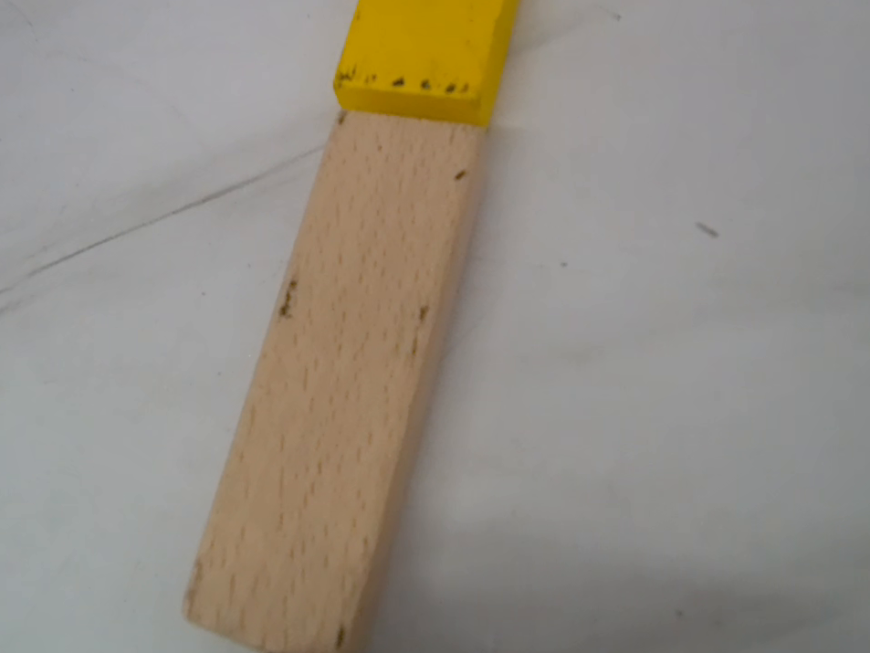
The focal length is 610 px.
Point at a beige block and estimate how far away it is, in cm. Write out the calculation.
Location: (304, 513)
Edges: (266, 652), (408, 119)
Size in the image = √((408 - 266)² + (652 - 119)²) = 552 px
Physical size ≈ 8.7 cm
Distance = focal length × physical size / size in the image = 610 × 8.7 / 552 = 9.6 cm
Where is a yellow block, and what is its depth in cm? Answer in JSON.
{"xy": [425, 53], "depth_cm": 11.4}
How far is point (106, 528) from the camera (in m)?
0.12
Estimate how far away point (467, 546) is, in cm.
10.3
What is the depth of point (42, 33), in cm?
15.9
